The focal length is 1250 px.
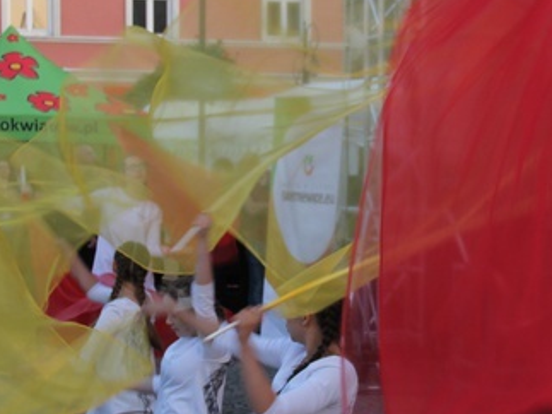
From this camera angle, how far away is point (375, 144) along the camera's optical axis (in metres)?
2.53

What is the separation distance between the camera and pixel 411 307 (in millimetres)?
2179

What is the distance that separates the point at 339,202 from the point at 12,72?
895 centimetres

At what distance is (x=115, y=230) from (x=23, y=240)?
54cm

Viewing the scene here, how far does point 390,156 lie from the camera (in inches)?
91.4

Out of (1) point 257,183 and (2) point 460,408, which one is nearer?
(2) point 460,408

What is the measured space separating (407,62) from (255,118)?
4.73ft

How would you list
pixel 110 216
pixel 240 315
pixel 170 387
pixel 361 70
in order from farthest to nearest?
pixel 170 387 → pixel 110 216 → pixel 240 315 → pixel 361 70

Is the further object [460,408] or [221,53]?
[221,53]

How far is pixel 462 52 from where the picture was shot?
2269 mm

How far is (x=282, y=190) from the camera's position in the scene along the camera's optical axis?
12.7 ft

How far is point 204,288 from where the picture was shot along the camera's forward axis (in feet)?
14.2

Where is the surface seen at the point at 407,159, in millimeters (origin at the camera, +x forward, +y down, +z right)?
(2288, -86, 241)

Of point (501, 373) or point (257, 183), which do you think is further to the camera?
point (257, 183)

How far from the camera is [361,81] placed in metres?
3.38

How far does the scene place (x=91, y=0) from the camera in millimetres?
33860

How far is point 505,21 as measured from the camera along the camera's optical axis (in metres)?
2.22

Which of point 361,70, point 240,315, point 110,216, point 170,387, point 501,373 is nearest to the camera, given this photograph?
point 501,373

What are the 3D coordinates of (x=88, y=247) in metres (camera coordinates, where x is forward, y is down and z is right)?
(7.10, 0.23, -1.07)

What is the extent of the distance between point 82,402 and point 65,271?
191 centimetres

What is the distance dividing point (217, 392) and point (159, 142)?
2.17 m

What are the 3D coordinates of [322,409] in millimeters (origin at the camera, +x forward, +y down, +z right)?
(4277, 699, 159)

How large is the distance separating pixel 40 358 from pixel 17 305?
186mm
